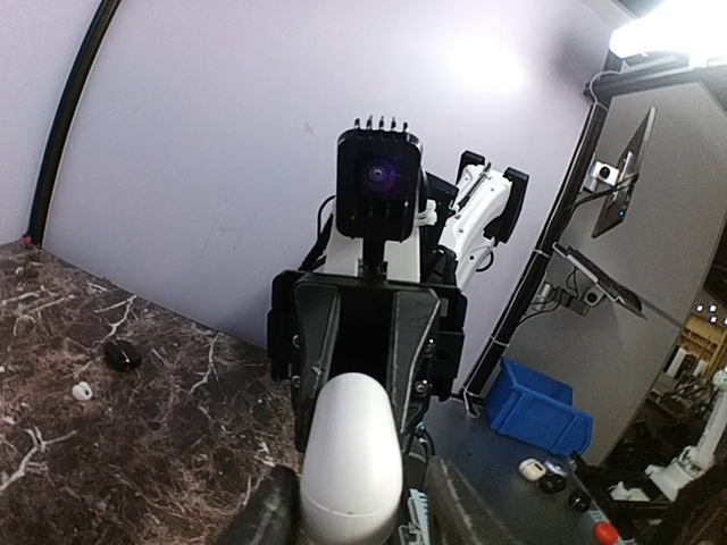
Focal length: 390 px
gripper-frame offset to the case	0 cm left, 2 cm up and 1 cm back.
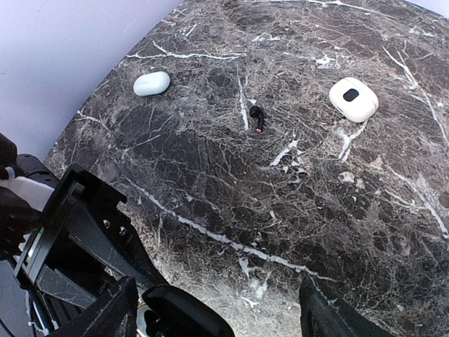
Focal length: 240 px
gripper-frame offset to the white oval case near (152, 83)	10 cm left, 6 cm up and 30 cm forward.
